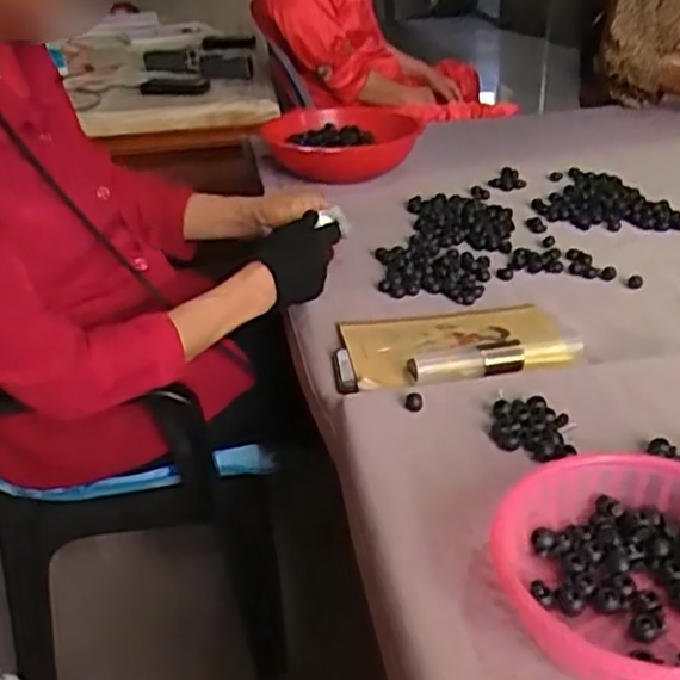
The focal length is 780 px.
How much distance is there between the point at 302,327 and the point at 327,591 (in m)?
0.50

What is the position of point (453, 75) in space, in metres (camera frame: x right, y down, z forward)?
(0.305, -0.702, 2.128)

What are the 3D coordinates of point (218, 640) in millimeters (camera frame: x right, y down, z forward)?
(-188, 465, 1192)

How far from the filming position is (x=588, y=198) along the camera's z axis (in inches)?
41.79

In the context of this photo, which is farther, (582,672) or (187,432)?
(187,432)

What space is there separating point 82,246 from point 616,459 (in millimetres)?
538

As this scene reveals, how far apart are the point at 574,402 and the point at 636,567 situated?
0.607 feet

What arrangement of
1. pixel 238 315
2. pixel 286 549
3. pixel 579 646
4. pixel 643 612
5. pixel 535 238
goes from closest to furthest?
pixel 579 646, pixel 643 612, pixel 238 315, pixel 535 238, pixel 286 549

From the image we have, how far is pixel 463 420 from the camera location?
2.056 feet

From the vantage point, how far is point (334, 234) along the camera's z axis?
0.89 metres

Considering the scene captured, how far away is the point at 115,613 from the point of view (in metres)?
1.22

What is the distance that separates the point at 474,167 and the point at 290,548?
656mm

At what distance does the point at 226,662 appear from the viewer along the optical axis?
3.898 ft

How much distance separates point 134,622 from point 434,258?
0.75 m

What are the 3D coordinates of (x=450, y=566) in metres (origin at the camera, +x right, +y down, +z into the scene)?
(0.071, 0.146, 0.497)

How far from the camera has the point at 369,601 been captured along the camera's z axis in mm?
494

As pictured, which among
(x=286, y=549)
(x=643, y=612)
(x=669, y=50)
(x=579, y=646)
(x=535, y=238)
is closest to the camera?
(x=579, y=646)

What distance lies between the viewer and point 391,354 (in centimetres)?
72.9

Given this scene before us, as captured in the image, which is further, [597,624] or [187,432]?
[187,432]

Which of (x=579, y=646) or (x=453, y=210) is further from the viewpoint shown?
(x=453, y=210)

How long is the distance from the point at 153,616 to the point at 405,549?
83.3 centimetres

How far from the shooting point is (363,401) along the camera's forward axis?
2.168ft

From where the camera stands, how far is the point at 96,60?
2.30 metres
